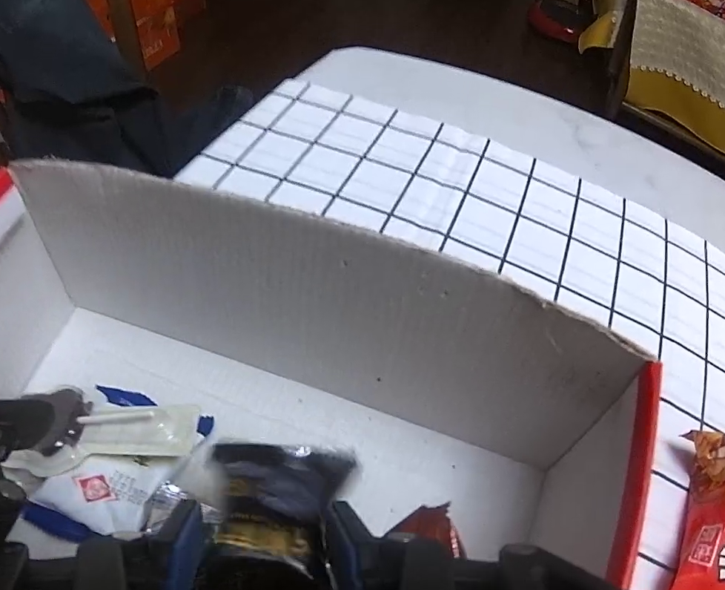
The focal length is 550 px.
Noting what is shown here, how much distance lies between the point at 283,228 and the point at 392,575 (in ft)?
0.452

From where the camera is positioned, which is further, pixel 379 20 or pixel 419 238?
pixel 379 20

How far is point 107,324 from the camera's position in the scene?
28.7cm

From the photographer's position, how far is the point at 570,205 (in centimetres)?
38.6

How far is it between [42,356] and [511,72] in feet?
6.718

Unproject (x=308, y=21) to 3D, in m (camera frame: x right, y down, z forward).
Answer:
(-0.176, -1.148, 2.105)

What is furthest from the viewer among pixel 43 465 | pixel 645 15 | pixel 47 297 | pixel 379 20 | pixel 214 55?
pixel 379 20

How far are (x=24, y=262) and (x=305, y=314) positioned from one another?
0.145m

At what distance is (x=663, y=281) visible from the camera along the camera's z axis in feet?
1.157

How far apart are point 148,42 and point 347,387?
194.4 centimetres

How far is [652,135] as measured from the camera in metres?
1.734

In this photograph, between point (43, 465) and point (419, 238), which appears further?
point (419, 238)

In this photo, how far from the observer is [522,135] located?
43.4 cm

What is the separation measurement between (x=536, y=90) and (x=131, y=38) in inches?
59.17

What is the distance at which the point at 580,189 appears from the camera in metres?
0.400

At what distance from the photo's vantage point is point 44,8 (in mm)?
595

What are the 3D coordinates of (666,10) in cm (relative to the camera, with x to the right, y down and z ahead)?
(98.5, -92.4, 138.4)

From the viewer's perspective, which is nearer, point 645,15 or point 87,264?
point 87,264

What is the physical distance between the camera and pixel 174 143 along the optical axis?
747mm

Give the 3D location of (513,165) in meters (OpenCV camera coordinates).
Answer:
(0.117, -0.100, 0.406)

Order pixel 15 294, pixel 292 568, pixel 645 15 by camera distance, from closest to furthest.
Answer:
pixel 292 568, pixel 15 294, pixel 645 15

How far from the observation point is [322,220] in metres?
0.194

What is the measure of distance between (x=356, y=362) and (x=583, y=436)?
4.19 inches
